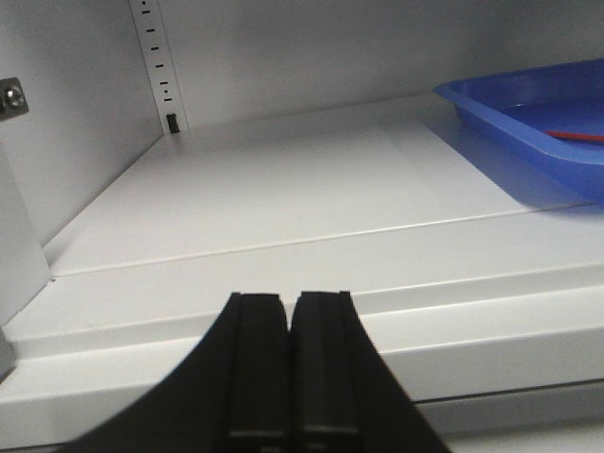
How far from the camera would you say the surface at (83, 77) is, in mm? 387 mm
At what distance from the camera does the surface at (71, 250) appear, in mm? 284 mm
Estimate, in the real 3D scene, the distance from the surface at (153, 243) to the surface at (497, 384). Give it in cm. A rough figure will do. 19 cm
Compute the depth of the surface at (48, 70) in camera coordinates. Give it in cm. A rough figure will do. 33 cm
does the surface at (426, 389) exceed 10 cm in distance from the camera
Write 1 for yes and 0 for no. 1
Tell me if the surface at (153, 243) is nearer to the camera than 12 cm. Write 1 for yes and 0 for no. 0
